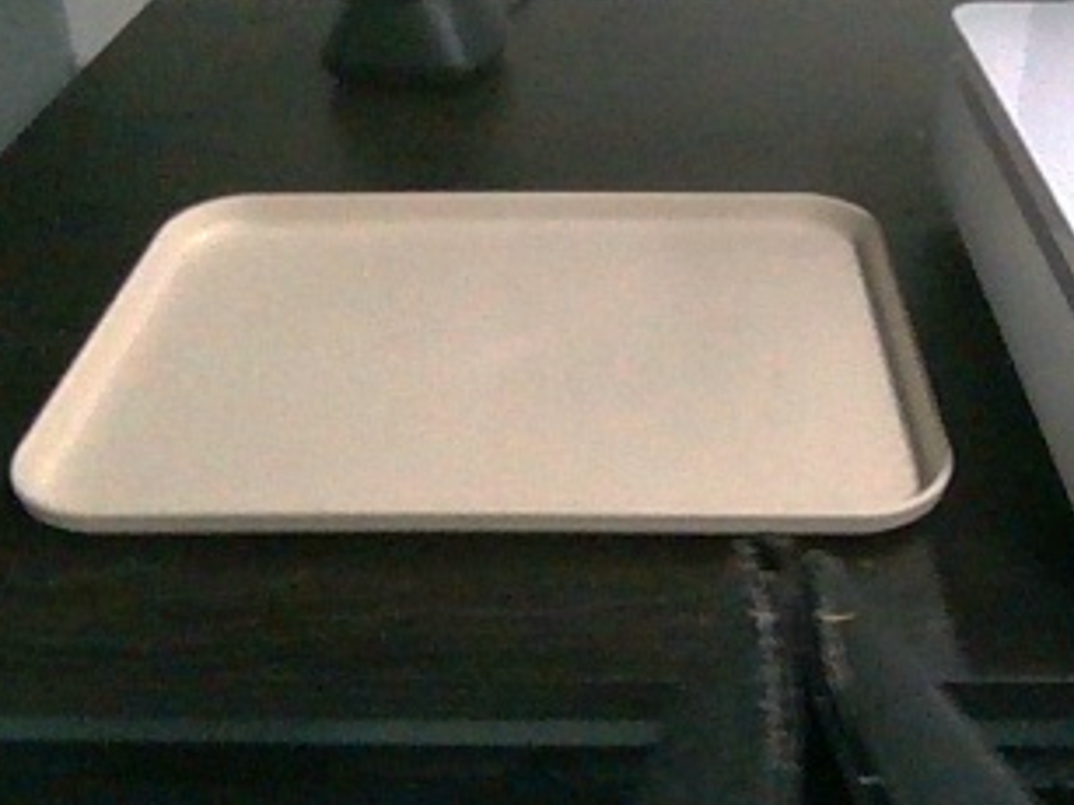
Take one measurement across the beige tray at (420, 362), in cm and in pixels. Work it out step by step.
True size ≈ 29.9 cm
Edge pixels: (75, 362), (918, 362)
Size in the image = 918 - 75 = 843 px
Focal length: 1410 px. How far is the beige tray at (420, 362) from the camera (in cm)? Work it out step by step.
Distance from the camera = focal length · true size / size in the image = 1410 · 29.9 / 843 = 50.0 cm
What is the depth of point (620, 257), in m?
0.584
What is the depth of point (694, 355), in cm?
51.7
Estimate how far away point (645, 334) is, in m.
0.531
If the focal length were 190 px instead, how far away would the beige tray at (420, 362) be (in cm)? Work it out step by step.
Distance from the camera = focal length · true size / size in the image = 190 · 29.9 / 843 = 6.7 cm
